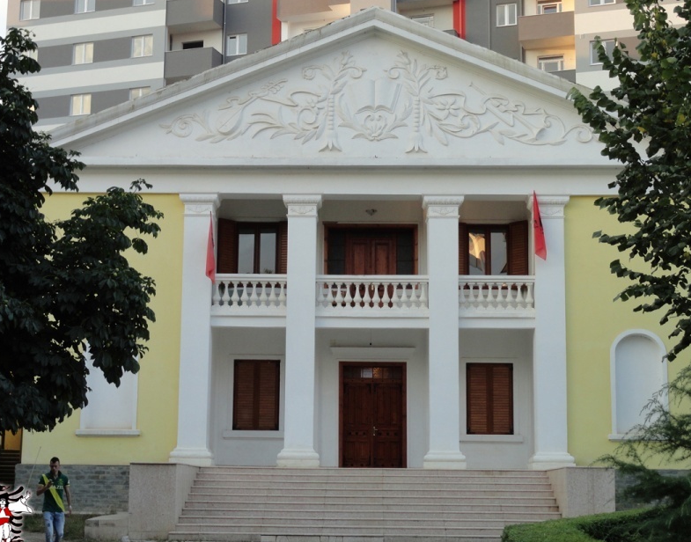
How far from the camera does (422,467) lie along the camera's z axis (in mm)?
25045

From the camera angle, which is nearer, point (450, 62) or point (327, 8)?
point (450, 62)

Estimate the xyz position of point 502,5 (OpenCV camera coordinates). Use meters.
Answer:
(6.40, -10.85, 44.46)

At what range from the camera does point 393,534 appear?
64.6ft

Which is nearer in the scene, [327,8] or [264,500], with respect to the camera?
[264,500]

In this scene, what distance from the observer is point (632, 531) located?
1407cm

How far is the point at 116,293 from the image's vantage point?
1334 centimetres

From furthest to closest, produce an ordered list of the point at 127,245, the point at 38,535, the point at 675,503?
the point at 38,535, the point at 127,245, the point at 675,503

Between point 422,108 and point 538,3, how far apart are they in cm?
2184

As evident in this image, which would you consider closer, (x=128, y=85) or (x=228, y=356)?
(x=228, y=356)

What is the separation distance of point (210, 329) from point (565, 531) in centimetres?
1246

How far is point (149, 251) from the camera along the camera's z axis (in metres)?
24.9

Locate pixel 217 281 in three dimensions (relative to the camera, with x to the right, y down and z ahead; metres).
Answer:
(-2.94, 0.23, 24.89)

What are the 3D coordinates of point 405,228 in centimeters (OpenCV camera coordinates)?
(148, -106, 2689)

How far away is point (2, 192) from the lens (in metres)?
12.9

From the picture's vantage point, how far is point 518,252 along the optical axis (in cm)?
2622

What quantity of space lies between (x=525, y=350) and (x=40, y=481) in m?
13.4

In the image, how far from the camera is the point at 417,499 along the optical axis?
2116cm

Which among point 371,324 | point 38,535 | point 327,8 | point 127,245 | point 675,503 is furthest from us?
point 327,8

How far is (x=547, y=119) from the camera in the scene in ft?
81.2

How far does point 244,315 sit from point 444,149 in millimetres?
5913

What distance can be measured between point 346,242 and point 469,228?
3071mm

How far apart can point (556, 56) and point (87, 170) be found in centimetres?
2465
